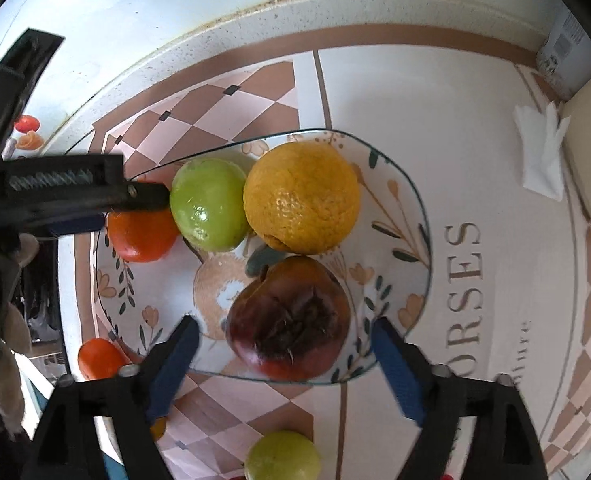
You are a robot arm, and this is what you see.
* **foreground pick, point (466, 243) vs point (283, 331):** point (283, 331)
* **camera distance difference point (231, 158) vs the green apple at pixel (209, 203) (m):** 0.034
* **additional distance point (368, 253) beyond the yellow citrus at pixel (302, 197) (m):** 0.043
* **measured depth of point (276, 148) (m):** 0.117
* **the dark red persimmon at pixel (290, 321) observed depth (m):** 0.100
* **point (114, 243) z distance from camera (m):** 0.151
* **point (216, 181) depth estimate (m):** 0.132
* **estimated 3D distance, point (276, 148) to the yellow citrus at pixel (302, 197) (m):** 0.030
